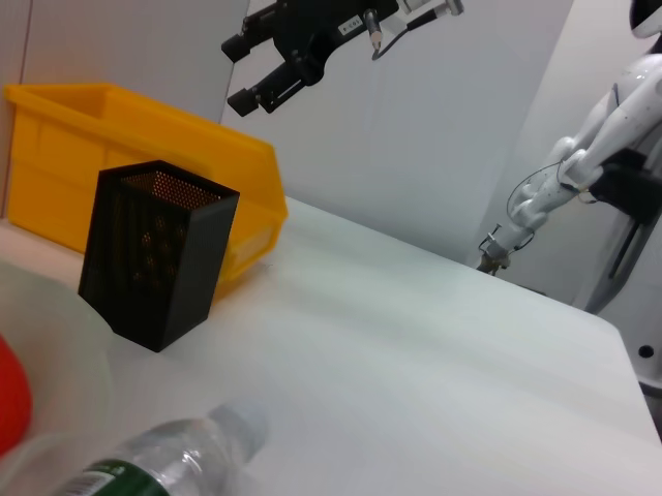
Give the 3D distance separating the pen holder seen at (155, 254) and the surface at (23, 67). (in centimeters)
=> Approx. 22.8 centimeters.
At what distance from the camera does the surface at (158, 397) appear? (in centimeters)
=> Approx. 39.5 centimeters.
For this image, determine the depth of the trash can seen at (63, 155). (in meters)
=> Approx. 0.513 meters.
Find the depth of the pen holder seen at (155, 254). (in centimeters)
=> Approx. 41.7 centimeters.
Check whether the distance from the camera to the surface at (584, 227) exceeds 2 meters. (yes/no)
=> Yes.
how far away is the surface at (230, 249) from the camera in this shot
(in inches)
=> Approx. 19.3 inches.
